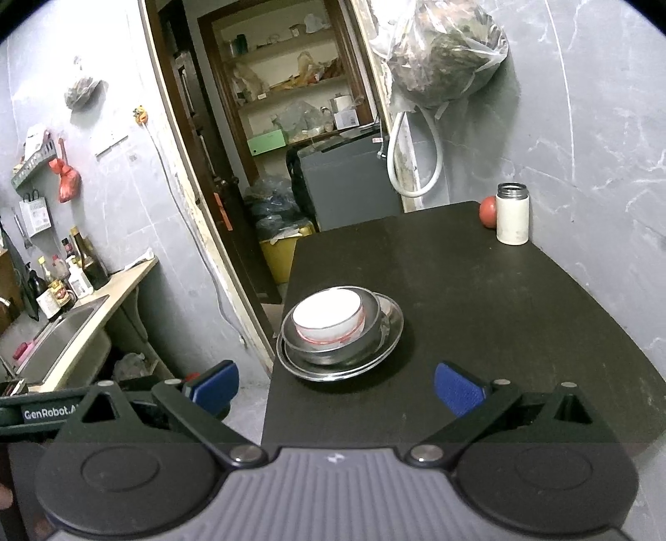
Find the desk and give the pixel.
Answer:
(479, 291)

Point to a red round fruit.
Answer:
(486, 211)

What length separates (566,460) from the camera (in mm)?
42

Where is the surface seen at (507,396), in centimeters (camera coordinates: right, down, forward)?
(4.8, 3.1, 7.5)

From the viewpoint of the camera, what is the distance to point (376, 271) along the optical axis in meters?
0.56

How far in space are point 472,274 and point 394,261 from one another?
15.4cm

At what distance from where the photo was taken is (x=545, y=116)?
0.35 m

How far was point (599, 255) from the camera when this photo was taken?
31.9 cm

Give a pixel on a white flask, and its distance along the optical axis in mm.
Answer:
(512,216), 487 mm

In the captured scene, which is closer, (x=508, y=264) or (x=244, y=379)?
(x=508, y=264)

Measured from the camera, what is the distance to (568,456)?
4.3 centimetres

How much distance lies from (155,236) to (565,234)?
1206mm

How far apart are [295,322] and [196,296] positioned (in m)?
0.92

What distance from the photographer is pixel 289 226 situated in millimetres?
1906

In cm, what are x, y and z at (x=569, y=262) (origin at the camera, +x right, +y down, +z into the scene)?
(37.6, -3.8, 40.0)

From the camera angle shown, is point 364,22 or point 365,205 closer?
point 364,22

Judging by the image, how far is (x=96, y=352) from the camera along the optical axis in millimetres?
775

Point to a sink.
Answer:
(63,332)

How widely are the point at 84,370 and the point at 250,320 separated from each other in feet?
2.30

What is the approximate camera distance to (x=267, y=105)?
1906 mm

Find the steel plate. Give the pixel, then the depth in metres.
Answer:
(393, 318), 0.390 metres

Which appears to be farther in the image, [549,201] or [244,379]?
[244,379]
